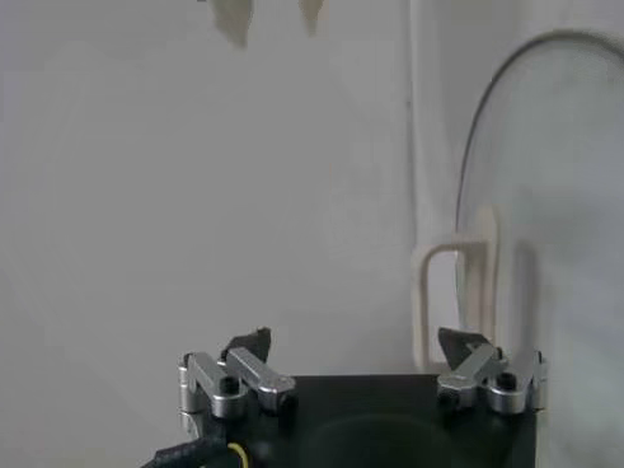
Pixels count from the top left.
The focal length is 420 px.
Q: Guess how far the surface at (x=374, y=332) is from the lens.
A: around 25.9 inches
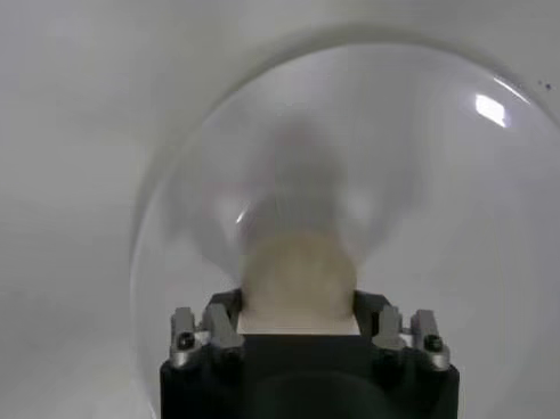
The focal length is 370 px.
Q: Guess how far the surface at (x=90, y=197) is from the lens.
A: around 9.4 inches
